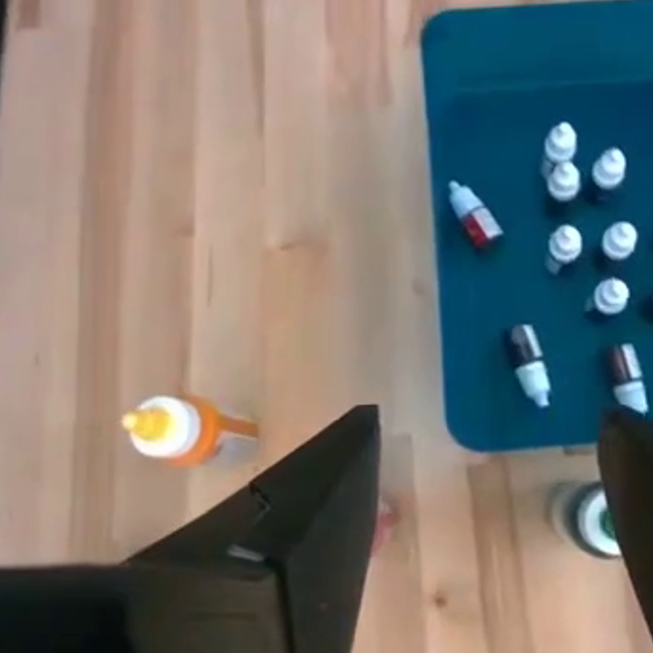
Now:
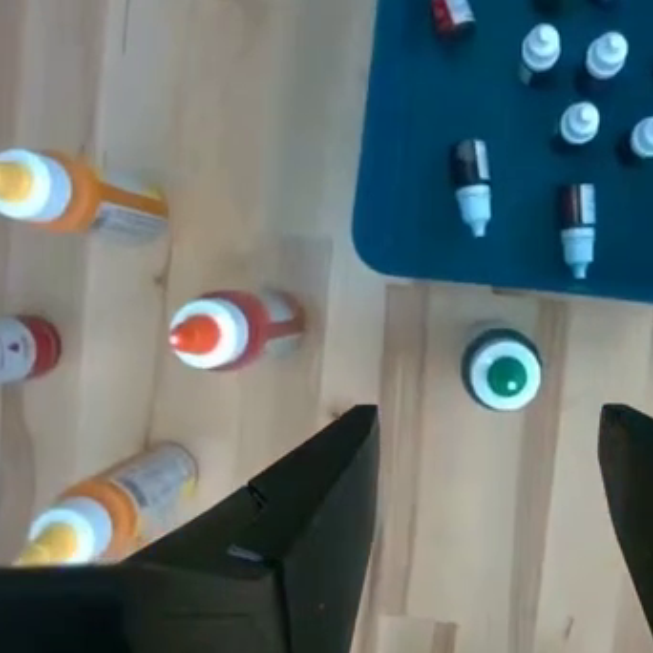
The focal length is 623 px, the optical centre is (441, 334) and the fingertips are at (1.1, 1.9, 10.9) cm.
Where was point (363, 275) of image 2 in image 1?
[445, 461]
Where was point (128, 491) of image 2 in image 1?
out of view
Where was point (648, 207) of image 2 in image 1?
out of view
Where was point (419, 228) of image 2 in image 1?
[490, 407]
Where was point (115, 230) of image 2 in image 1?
[225, 455]
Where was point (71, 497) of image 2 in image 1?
out of view
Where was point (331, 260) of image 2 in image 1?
[412, 454]
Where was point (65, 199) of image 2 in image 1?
[197, 434]
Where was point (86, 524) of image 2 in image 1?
out of view
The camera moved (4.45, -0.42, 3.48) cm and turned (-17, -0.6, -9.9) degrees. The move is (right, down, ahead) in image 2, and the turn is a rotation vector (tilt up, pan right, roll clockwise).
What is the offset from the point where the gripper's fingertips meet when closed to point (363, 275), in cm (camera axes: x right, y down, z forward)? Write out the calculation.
Same point in image 1: (445, 461)
Lens distortion: small
Corrected for the turn = (445, 461) rotated by (17, 0.6, 9.9) degrees = (446, 275)
Shift in x = 446 - 363 = 83 px
Pixels from centre = 446 - 441 = 5 px
Depth = (focal length · move right - pixels from centre · move ahead) / shift = (623 · 4.45 - 5 · 3.48) / 83 = (2772.35 - 17.4) / 83 = 2754.95 / 83 = 33.2 cm
Right of the camera = (x - centre x) · depth / focal length = (363 - 441) · 33.2 / 623 = -4.2 cm
Down from the camera = (y - centre y) · depth / focal length = (275 - 334) · 33.2 / 623 = -3.1 cm
From the fingertips = (right, down, depth) - fingertips = (-4.2, -3.1, 33.2) - (1.1, 1.9, 10.9) = (-5.3, -5.0, 22.3) cm
Is that point where the fingertips would close? no
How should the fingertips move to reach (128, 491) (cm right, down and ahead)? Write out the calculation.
Same point in image 1: out of view, so can't triangulate
Estimated depth ≈ 28.0 cm
Right of the camera = (x - centre x) · depth / focal length = (128 - 441) · 28.0 / 623 = -14.1 cm
Down from the camera = (y - centre y) · depth / focal length = (491 - 334) · 28.0 / 623 = 7.1 cm
From the fingertips = (right, down, depth) - fingertips = (-14.1, 7.1, 28.0) - (1.1, 1.9, 10.9) = (-15.2, 5.2, 17.1) cm
Is that point where the fingertips would close? no
